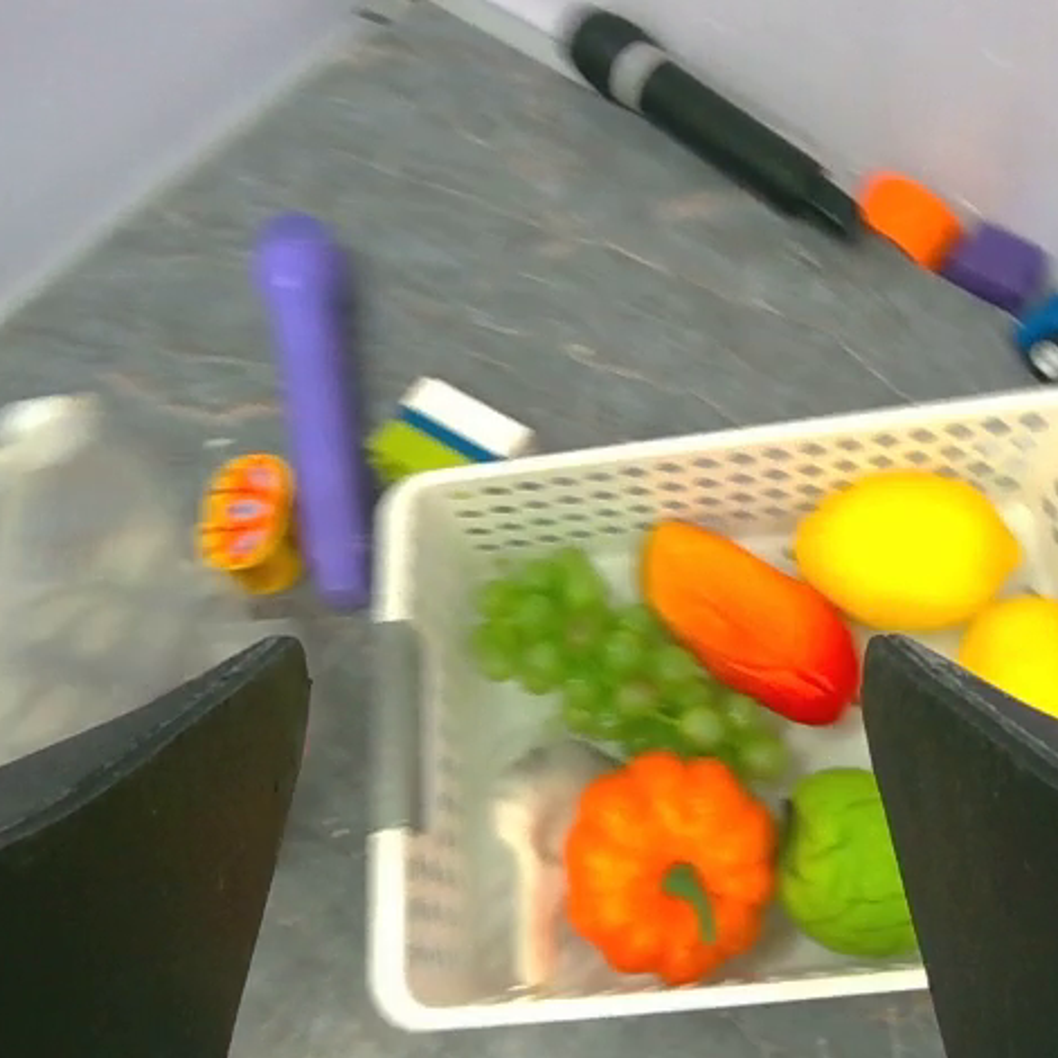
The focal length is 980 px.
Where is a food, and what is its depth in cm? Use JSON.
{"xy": [667, 843], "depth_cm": 34.5}
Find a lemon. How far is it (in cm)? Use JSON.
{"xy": [906, 550], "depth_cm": 38.6}
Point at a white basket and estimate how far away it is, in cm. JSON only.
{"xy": [1038, 444], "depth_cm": 40.0}
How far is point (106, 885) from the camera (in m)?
0.09
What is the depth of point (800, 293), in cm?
52.1
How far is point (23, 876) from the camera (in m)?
0.07
